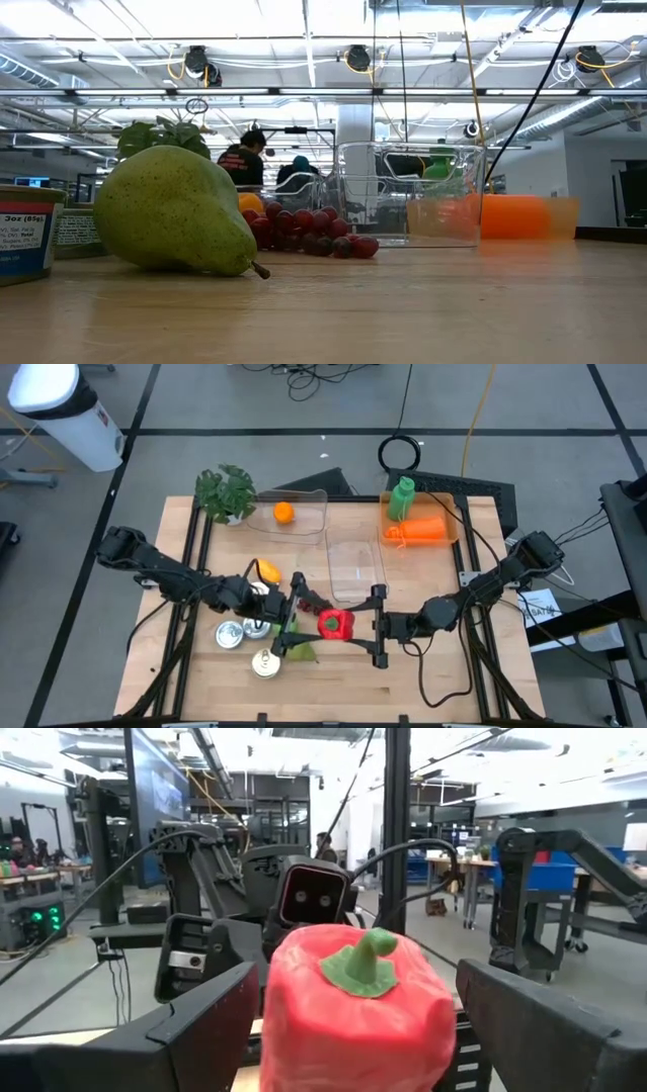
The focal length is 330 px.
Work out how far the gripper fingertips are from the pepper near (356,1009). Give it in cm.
1.8cm
